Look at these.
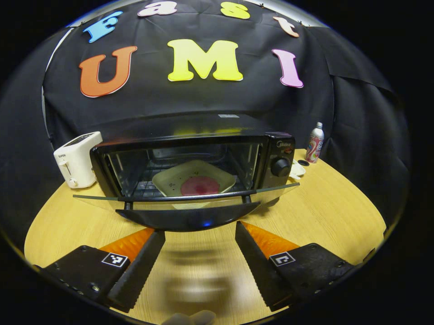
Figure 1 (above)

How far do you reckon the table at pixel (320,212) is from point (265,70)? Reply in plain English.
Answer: Roughly 68.4 cm in a straight line.
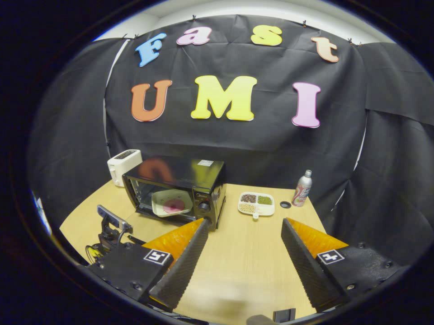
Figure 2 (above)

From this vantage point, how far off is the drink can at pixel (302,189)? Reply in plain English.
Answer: Roughly 49.5 cm.
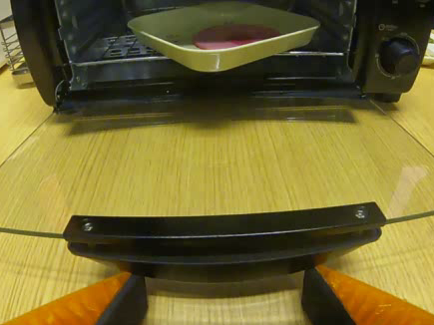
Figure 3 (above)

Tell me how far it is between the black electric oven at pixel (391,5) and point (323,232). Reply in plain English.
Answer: About 19.3 cm.
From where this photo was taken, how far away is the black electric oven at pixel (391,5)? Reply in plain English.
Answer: I'd estimate 17.9 cm.
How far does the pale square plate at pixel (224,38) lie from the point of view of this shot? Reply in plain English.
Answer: It's 24.0 cm away.
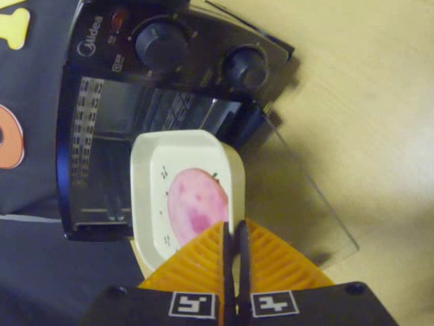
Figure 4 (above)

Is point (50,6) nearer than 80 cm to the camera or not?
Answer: yes
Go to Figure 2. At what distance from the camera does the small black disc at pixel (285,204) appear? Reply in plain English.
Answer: It's 54.8 cm away.
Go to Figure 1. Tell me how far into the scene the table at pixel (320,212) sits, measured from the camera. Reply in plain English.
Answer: Roughly 26.4 cm from the viewpoint.
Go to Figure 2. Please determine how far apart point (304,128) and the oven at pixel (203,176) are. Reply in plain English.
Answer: Approximately 55.8 cm.
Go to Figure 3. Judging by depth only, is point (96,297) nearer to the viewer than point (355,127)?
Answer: yes
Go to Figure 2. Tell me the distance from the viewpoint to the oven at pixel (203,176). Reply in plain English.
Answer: It's 44.9 cm away.
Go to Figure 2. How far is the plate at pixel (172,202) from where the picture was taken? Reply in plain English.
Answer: Maybe 49.6 cm.
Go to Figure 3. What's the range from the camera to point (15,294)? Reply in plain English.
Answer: Its depth is about 13.2 cm.
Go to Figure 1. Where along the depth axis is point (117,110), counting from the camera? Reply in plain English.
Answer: 45.5 cm or so.
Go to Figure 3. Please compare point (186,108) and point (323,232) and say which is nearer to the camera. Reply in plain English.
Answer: Point (323,232), I think.
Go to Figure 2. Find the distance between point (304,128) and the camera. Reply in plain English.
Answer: 60.0 cm.
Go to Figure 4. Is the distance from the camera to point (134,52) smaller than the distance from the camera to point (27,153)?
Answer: yes
